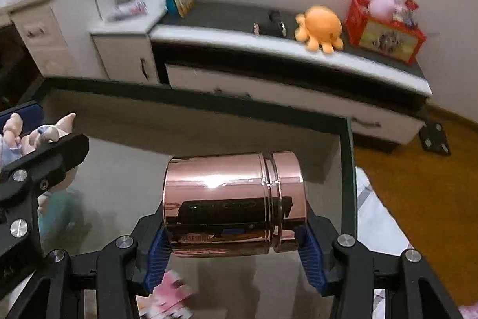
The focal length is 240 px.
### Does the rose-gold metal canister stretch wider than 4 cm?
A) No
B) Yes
B

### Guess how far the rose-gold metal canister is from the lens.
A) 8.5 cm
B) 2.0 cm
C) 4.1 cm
A

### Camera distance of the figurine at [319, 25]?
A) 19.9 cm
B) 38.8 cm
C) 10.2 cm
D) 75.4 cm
D

